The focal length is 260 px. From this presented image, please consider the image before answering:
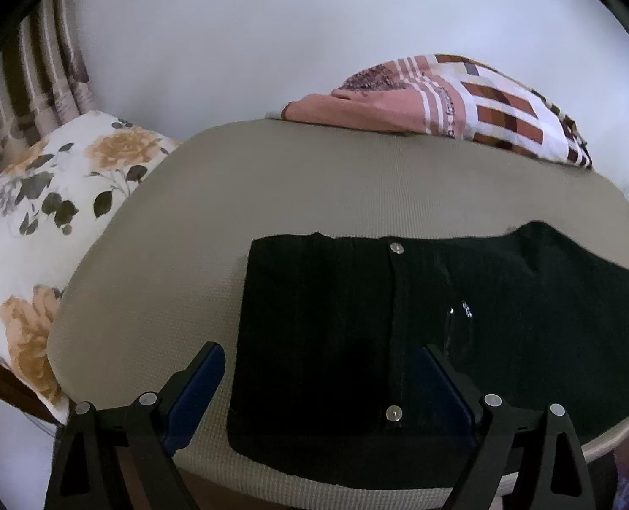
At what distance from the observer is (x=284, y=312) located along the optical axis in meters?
0.16

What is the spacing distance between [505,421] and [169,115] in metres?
0.91

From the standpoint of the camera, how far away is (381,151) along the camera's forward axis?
0.37 meters

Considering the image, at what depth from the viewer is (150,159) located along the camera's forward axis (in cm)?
43.5

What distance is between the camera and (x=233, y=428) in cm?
11.9

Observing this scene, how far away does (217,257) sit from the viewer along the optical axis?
0.832 feet

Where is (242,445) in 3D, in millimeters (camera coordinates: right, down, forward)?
(-42, 108, 115)

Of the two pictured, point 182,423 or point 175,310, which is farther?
point 175,310

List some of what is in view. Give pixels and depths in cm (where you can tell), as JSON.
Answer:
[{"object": "floral pillow", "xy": [52, 223]}, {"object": "beige woven mat", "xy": [233, 197], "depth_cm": 32.2}]

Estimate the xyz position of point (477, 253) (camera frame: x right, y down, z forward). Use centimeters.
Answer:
(13.3, -0.3, 18.3)

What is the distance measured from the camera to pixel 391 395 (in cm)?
13.1

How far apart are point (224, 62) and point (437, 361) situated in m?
0.74

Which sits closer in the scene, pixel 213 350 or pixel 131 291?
pixel 213 350

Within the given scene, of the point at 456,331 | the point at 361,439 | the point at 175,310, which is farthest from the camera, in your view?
the point at 175,310

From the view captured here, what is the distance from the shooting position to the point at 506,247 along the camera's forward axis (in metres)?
0.20

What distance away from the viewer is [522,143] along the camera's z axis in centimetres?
34.2

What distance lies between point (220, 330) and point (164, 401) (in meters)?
0.14

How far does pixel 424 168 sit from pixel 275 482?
1.279 feet
